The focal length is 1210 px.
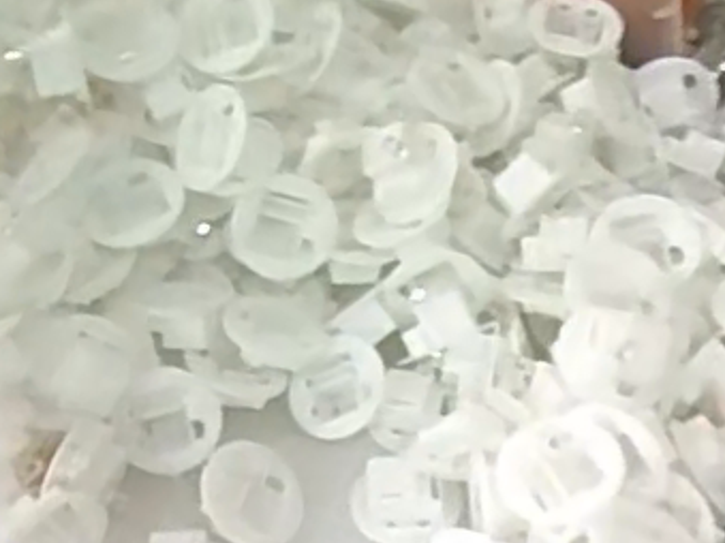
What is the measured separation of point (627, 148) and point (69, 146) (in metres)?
0.19

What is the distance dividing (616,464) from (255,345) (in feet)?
0.38

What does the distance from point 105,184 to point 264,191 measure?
50 millimetres

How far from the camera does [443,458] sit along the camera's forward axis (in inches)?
14.03

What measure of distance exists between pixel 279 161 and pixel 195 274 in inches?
2.11

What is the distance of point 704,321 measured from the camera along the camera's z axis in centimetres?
37.8

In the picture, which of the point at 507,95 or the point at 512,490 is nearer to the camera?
the point at 512,490

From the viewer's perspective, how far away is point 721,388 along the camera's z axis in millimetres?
358

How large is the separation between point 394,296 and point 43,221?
112 mm

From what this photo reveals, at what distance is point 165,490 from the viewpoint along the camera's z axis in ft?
1.19

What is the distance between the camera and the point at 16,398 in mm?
349

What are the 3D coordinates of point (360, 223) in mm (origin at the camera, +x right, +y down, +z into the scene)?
(-1, -15, 387)

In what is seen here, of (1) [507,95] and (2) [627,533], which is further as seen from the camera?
(1) [507,95]

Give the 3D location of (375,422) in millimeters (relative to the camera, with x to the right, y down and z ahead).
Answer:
(4, 47, 381)

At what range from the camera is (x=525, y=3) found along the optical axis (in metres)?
0.44

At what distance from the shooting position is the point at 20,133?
398 mm

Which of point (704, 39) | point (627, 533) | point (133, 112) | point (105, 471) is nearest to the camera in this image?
point (627, 533)

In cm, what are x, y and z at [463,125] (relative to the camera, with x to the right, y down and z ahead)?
(3.2, -4.7, 39.5)

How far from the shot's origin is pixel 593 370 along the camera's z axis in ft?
1.13

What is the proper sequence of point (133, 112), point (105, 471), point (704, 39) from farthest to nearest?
point (704, 39), point (133, 112), point (105, 471)

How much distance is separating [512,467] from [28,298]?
0.15m

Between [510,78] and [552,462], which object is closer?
[552,462]

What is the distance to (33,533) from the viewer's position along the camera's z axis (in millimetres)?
341
